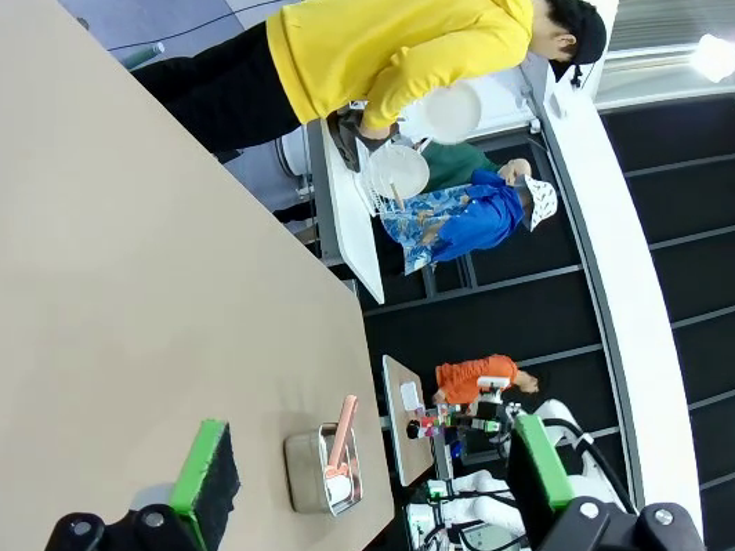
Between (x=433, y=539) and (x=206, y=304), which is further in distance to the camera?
(x=433, y=539)

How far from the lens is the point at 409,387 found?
8.308 ft

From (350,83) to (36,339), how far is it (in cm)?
107.2

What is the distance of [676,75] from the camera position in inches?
143.22

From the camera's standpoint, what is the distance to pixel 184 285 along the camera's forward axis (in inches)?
19.50

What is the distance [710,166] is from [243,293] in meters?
4.36

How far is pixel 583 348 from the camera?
11.937ft

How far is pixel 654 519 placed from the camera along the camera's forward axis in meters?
0.09

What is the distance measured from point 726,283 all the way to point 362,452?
3.72 metres

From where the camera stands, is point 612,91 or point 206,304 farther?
point 612,91

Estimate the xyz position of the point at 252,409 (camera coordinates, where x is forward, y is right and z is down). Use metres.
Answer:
(0.579, -0.139, 0.161)

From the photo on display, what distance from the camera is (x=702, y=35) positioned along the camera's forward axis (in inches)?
124.91

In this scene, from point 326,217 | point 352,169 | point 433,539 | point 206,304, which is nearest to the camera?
point 206,304

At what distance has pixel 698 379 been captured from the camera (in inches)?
128.50

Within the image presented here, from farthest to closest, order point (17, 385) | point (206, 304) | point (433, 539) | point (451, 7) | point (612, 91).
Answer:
point (612, 91) → point (433, 539) → point (451, 7) → point (206, 304) → point (17, 385)

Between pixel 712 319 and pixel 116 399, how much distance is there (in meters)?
4.18

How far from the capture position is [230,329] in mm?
574

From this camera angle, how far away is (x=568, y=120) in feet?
12.51

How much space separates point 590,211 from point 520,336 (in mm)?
1127

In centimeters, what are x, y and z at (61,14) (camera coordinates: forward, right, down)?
(34.5, -27.0, -23.4)

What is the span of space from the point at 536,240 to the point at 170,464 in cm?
384.9

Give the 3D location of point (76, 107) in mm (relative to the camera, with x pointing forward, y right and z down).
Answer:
(361, -246, -145)
